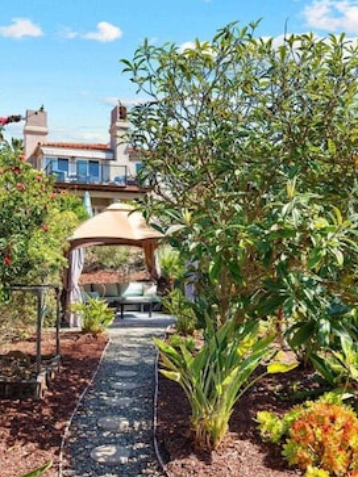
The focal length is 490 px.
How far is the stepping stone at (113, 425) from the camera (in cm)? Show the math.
Opposite edges: (97, 421), (130, 426)
True size ≈ 32.2 cm
Apparent size = √((130 − 97)² + (426 − 421)²) = 33 px
Depth = focal length × true size ÷ apparent size = 490 × 32.2 ÷ 33 = 478.1 cm
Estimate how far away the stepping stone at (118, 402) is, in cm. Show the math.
Opposite edges: (103, 401), (133, 401)
True size ≈ 32.8 cm
Apparent size = 133 − 103 = 30 px
Depth = focal length × true size ÷ apparent size = 490 × 32.8 ÷ 30 = 535.7 cm
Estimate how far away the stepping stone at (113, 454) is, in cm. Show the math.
Opposite edges: (90, 454), (130, 454)
True size ≈ 33.4 cm
Apparent size = 130 − 90 = 40 px
Depth = focal length × true size ÷ apparent size = 490 × 33.4 ÷ 40 = 409.1 cm
